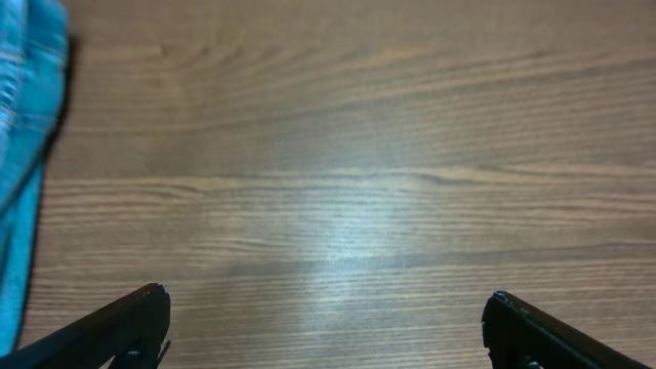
Query: Compute the depth of pixel [352, 335] in camera coordinates. I need it in cm.
Result: 24.0 cm
Query: Let me know the depth of pixel [16, 283]. I need it in cm.
Result: 21.8 cm
Query: What distance separates pixel [267, 94] from the camera (cm)?
Result: 28.8 cm
Query: Kindly provide the distance between pixel [525, 170] and pixel [391, 109]. I need it in cm.
Result: 13.0 cm
Query: How far away does pixel [547, 289] sit from the point where this was shot (cm)?
Result: 26.4 cm
Query: Tell me the distance from the camera to pixel [620, 179]. I need it in cm.
Result: 29.8 cm
Query: Estimate depth: pixel [391, 109]. I need it in cm.
Result: 29.5 cm
